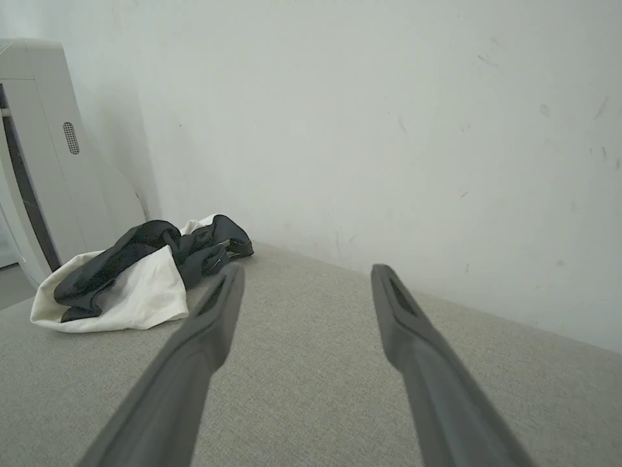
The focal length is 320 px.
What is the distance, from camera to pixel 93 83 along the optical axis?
1111 mm

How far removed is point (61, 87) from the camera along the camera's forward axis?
0.799 metres

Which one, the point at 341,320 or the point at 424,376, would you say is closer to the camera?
the point at 424,376

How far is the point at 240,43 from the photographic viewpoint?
0.673 m

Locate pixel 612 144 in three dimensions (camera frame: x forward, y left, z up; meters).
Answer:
(0.382, -0.373, 0.110)

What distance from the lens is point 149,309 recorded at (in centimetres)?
36.3

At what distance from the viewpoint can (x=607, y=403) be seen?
10.58 inches

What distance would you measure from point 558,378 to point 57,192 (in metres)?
1.096

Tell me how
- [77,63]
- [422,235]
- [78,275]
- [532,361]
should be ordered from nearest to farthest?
[532,361], [78,275], [422,235], [77,63]

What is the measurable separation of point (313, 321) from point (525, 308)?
36.8 cm

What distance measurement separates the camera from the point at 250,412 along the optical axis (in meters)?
0.258

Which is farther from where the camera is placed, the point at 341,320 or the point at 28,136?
the point at 28,136

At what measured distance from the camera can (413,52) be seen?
1.591 ft

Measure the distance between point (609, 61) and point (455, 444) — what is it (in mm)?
506

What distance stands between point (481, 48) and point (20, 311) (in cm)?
73.3

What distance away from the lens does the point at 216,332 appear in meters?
0.083

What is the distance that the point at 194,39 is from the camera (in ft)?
2.466

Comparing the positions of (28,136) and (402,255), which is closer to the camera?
(402,255)

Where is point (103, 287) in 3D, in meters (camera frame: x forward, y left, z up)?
(0.372, 0.246, -0.064)

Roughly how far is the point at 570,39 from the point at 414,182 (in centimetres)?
26.9

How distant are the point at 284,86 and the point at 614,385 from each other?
26.04 inches

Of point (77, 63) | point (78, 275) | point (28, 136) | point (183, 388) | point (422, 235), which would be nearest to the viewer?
point (183, 388)

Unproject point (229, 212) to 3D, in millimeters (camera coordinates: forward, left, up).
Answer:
(880, 226, 57)
